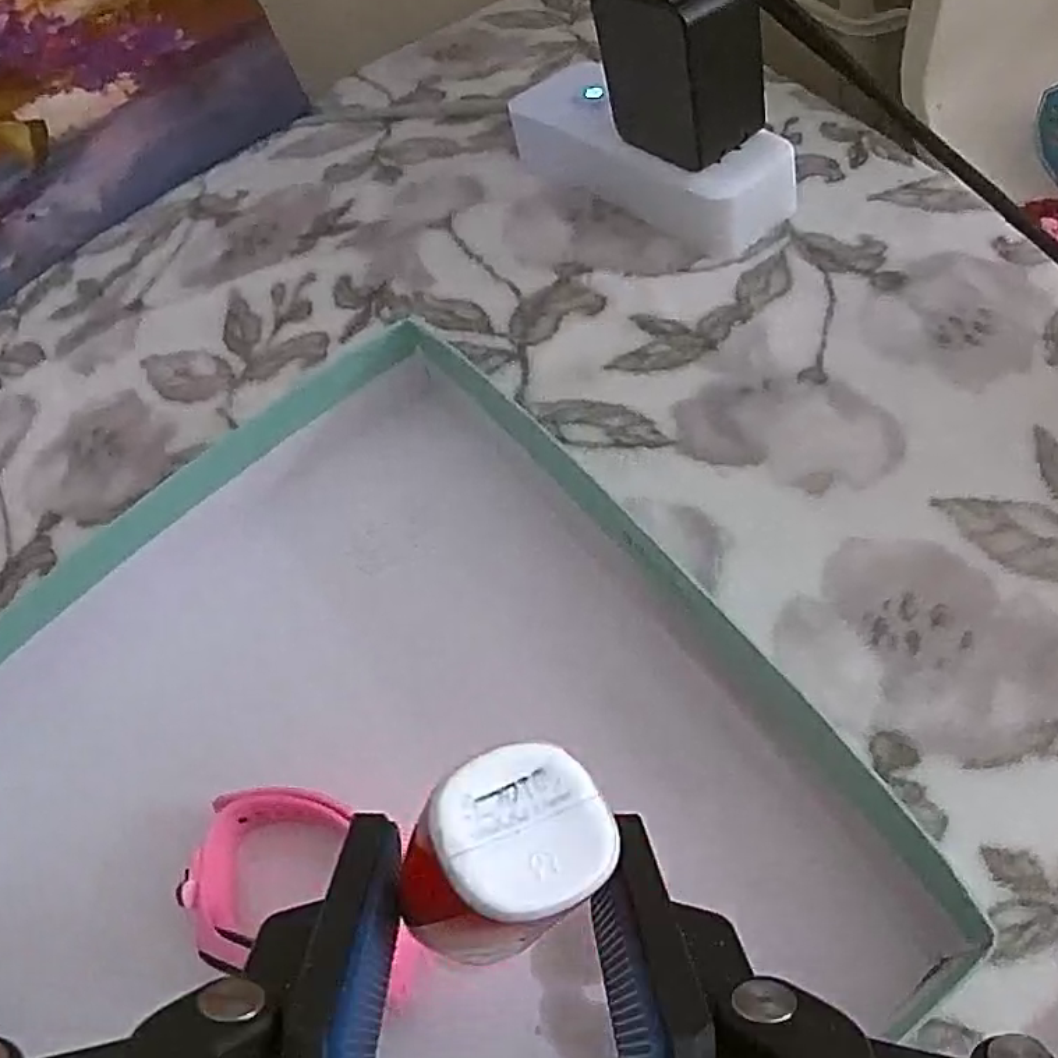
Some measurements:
With the camera turned upside down around its lens axis, which side of the white cap at <520, 823> would the pink wristband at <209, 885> be on, left or right?
Right.
If the white cap at <520, 823> were pushed sideways until it fit snugly against the pink wristband, which way would it travel in the photo, right or left?
Left.
If an ultrasonic sensor beside the lens pinged both, which echo would return last: the white cap at <520, 823> or the pink wristband?
The pink wristband.
Sweeping a ruler's edge bottom-to-top across the picture, which object does it meet first, the white cap at <520, 823> or the black adapter?
The white cap.
Sorting the black adapter and the pink wristband by pixel row counted from the top, largest first, which ends up first in the list: the black adapter or the pink wristband?
The pink wristband.
In a depth map coloured red for near and blue for far, would the black adapter be redder than the white cap at <520, 823>?
No.
